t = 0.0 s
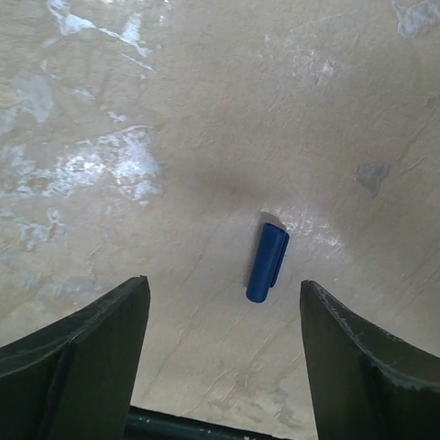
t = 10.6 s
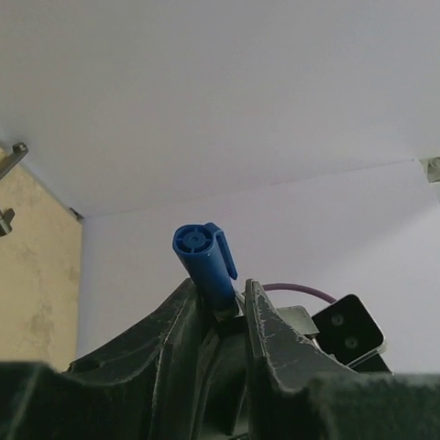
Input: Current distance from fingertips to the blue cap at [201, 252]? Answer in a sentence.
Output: The straight-line distance between the gripper tips and the blue cap at [201, 252] is 40mm.
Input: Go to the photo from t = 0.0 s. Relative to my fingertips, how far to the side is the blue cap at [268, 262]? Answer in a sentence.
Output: The sideways correction needed to align the end effector with the blue cap at [268, 262] is 20mm to the right.
